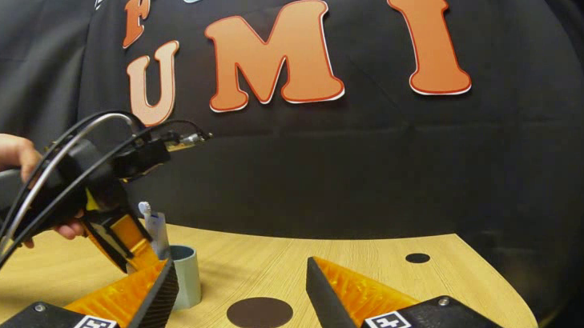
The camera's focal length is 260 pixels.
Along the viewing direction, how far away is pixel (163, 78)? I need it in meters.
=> 0.710
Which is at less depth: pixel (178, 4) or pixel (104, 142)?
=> pixel (178, 4)
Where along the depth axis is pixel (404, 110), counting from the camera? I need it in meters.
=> 0.508
